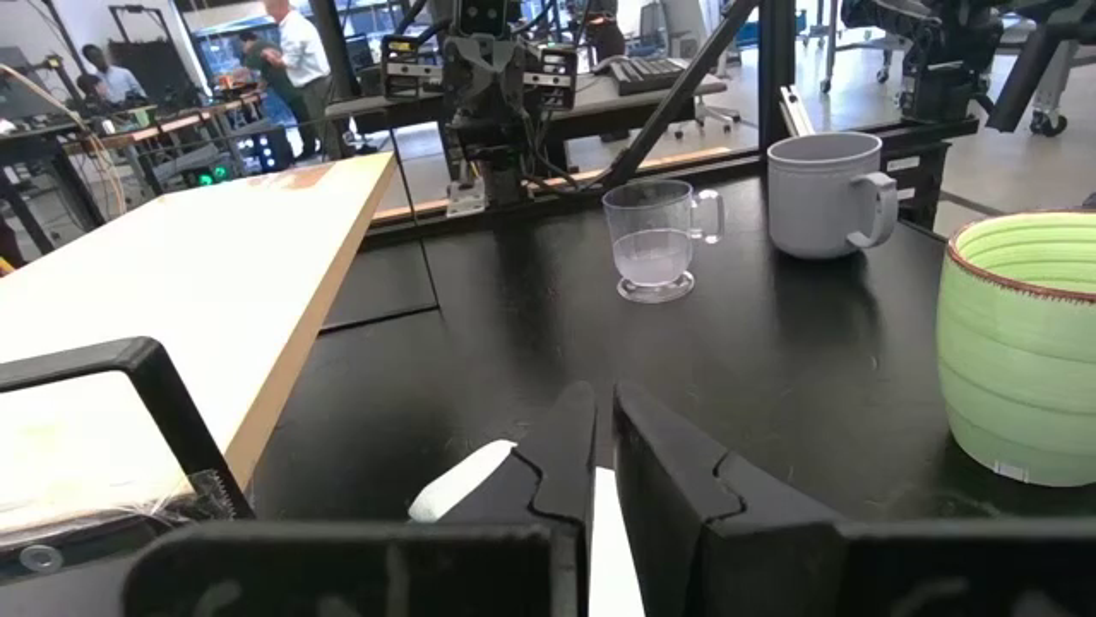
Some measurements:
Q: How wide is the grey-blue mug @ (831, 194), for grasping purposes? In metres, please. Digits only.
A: 0.10
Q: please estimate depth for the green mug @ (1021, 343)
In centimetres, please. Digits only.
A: 21
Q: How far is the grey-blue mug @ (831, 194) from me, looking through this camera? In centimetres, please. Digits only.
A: 43
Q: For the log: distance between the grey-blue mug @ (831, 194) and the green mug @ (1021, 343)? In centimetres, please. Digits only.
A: 25
